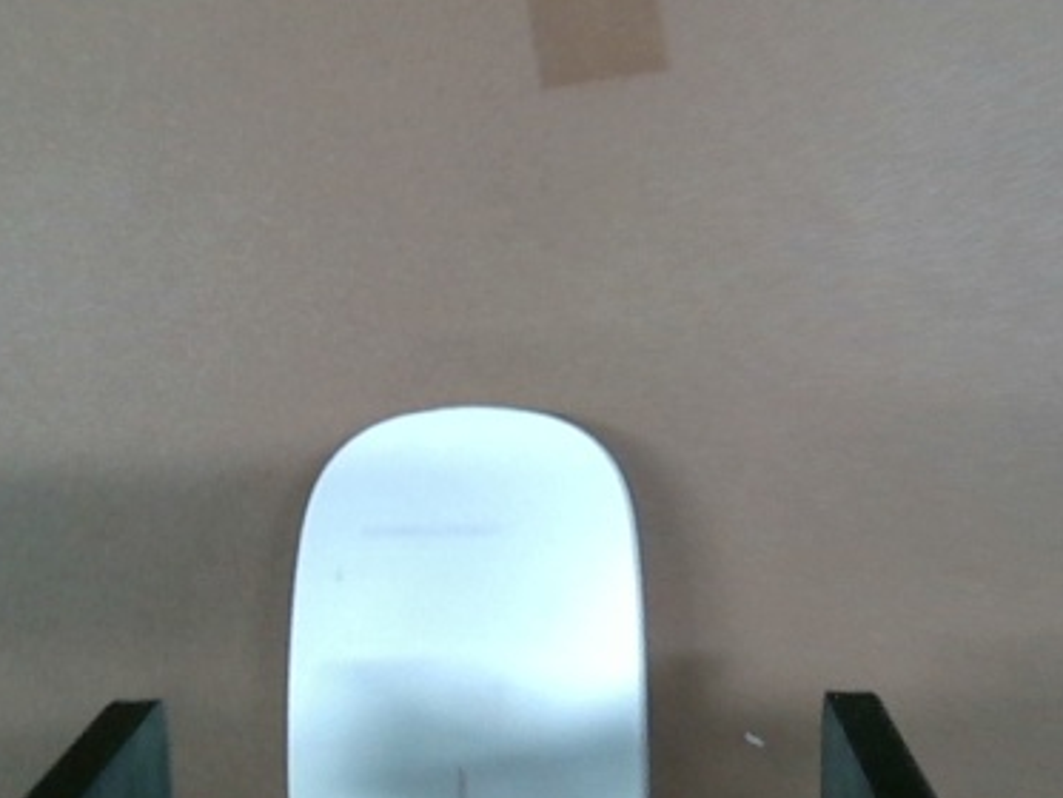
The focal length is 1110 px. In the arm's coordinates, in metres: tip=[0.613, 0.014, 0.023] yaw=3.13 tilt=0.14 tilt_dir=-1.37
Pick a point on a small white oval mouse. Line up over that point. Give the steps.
Small white oval mouse: at (471, 676)
Where the gripper would land: (509, 691)
Offset right in the picture ≈ -0.006 m
Offset up in the picture ≈ 0.002 m
Picture right, in the arm's axes = (cos(yaw), sin(yaw)) = (cos(3.13), sin(3.13)) = (-1.000, 0.012)
Picture up, in the arm's axes = (-sin(yaw), cos(yaw)) = (-0.012, -1.000)
Move = offset right × picture right + offset up × picture up = -0.006 × (-1.000, 0.012) + 0.002 × (-0.012, -1.000) = (0.006, -0.002) m
New position = tip + move = (0.613, 0.014) + (0.006, -0.002) = (0.619, 0.012) m
Distance to move = √(0.006² + (-0.002)²) = 0.006 m
Lined up before moving (within 0.02 m)? 0.006 < 0.02, so yes
